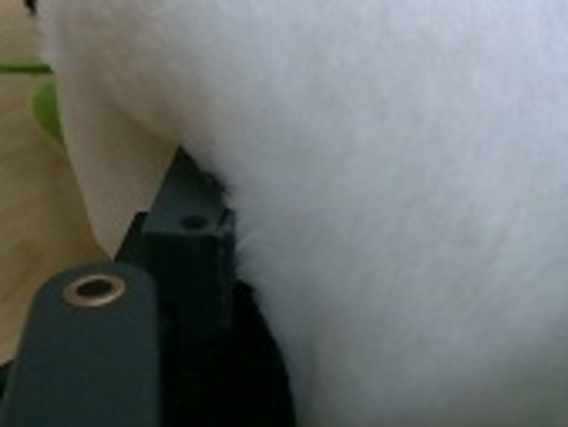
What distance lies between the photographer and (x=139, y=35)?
87 millimetres

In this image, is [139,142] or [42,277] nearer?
[139,142]

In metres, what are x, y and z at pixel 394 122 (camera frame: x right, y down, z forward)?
(0.012, -0.010, 0.079)

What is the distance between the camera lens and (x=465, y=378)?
0.264 ft

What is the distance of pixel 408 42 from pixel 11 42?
0.686 ft

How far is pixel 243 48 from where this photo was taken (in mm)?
81

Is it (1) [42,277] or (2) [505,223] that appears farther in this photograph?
(1) [42,277]

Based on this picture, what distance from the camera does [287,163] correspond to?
3.26 inches

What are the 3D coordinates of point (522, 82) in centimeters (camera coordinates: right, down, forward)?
(2.6, -1.4, 7.8)

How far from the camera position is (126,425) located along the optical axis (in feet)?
0.185

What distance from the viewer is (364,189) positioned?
0.263 ft

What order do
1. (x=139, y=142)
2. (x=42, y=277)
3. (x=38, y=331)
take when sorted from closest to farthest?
(x=38, y=331), (x=139, y=142), (x=42, y=277)

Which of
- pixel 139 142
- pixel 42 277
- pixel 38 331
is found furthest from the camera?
pixel 42 277

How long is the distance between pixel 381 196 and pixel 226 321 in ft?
0.074

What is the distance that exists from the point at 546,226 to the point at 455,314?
0.045ft

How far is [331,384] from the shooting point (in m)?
0.085

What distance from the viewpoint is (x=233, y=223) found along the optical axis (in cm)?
8.5

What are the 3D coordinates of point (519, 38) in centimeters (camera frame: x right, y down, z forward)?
(2.6, -1.9, 7.8)

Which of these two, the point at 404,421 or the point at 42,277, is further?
the point at 42,277

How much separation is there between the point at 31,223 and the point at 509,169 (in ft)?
0.543

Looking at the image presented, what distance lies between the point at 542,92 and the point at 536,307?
0.077 feet

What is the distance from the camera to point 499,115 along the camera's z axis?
0.078 meters

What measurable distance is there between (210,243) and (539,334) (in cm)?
3.7
